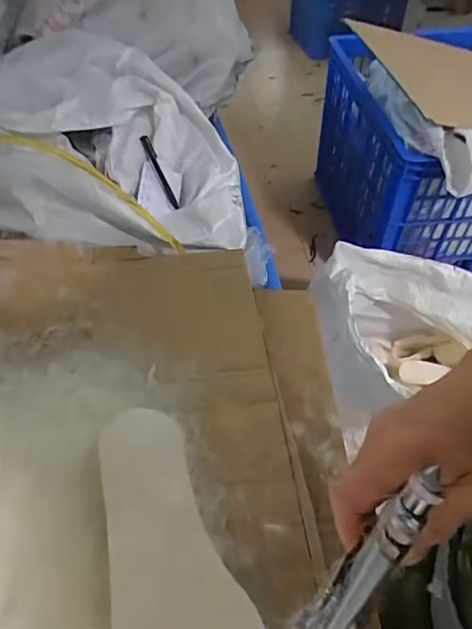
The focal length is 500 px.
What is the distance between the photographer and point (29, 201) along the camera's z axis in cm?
65.8

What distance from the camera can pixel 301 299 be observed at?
1.958 feet

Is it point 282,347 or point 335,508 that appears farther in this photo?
point 282,347

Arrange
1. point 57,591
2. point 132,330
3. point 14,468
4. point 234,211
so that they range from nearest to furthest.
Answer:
1. point 57,591
2. point 14,468
3. point 132,330
4. point 234,211

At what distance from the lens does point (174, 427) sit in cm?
43.2

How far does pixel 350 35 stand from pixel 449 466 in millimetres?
1546

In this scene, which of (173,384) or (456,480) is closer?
(456,480)

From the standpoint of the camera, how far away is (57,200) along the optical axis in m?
0.674

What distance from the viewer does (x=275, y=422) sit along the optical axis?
0.452m

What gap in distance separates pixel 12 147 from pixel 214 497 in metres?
0.539

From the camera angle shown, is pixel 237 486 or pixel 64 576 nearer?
pixel 64 576

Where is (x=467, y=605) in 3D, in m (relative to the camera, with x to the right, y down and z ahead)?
(0.140, 0.176, 0.301)

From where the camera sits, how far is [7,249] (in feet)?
1.829

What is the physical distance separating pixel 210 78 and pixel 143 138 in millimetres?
484

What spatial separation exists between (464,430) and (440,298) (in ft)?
3.221

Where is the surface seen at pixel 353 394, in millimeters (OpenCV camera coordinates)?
(227, 155, 963)

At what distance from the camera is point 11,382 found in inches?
18.45

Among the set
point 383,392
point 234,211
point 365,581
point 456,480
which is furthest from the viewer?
point 383,392

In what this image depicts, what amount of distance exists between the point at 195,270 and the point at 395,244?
3.092 ft

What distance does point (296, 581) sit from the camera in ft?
1.209

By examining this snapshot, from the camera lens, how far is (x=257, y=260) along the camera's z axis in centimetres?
91.6

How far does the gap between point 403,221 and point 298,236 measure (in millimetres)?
459

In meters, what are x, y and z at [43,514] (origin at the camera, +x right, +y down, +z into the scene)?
(-0.151, 0.157, 0.390)
